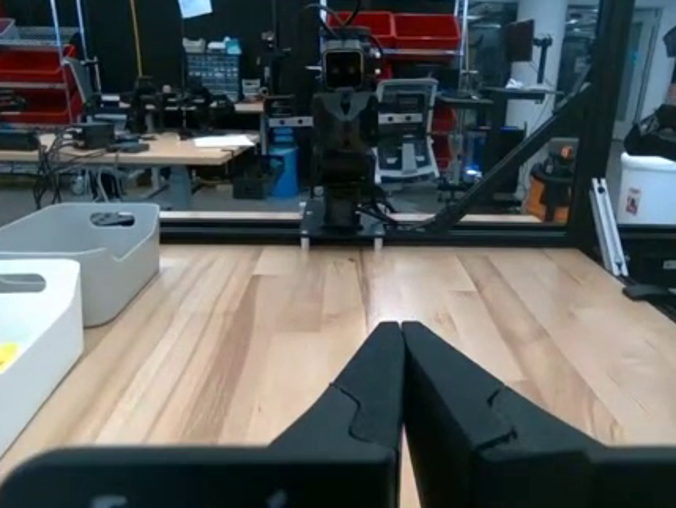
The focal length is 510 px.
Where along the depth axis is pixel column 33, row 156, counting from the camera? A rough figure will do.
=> Roughly 1.89 m.
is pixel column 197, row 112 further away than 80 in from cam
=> Yes.
